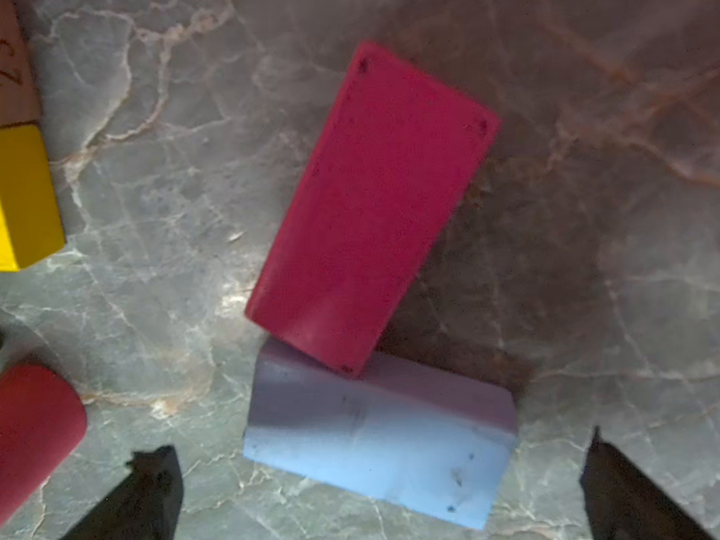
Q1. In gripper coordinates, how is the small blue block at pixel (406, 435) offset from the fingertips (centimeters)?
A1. 0.6 centimetres right, then 0.1 centimetres up, then 0.9 centimetres forward

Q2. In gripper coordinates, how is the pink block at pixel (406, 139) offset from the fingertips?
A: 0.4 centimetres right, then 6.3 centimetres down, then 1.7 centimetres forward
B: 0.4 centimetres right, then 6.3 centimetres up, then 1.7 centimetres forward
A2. B

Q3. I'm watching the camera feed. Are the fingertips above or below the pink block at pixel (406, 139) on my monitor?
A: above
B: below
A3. B

